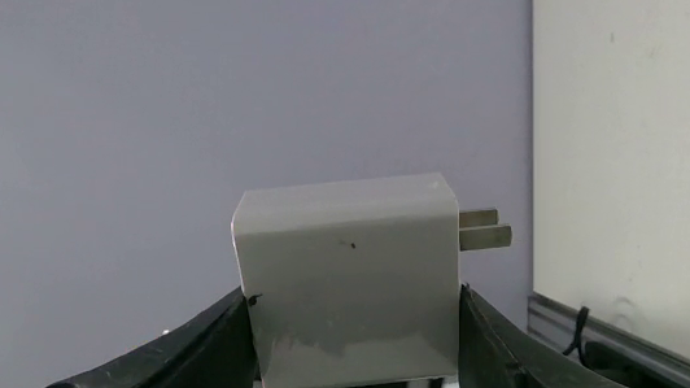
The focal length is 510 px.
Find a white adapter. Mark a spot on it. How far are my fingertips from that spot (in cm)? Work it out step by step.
Where the fingertips would meet: at (357, 302), depth ≈ 14.9 cm
White adapter: at (349, 264), depth ≈ 12.3 cm
Forward = object depth − fingertip depth = 12.3 − 14.9 = -2.6 cm
Right of the fingertips ≈ -0.1 cm
Down from the fingertips ≈ -1.2 cm
Distance = √(forward² + right² + down²) = √((-2.6)² + (-0.1)² + (-1.2)²) = 2.9 cm
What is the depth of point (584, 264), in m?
0.617
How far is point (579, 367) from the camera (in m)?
0.090
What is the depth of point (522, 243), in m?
0.783
